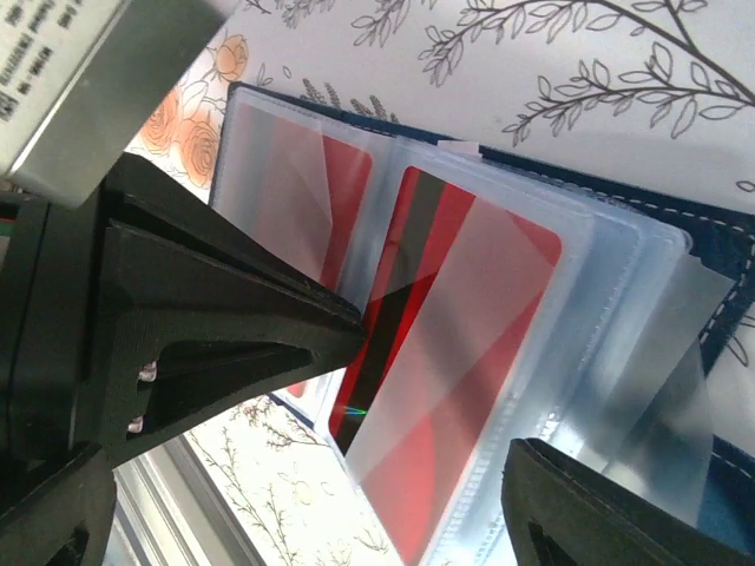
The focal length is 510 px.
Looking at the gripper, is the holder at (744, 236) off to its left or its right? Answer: Right, that's it.
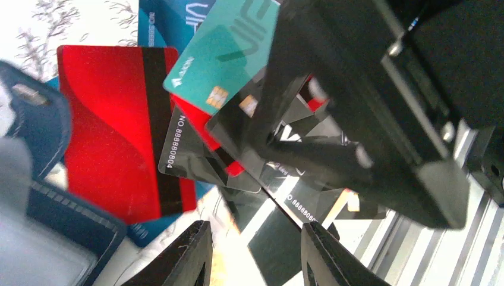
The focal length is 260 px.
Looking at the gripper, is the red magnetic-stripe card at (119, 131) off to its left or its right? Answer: Left, that's it.
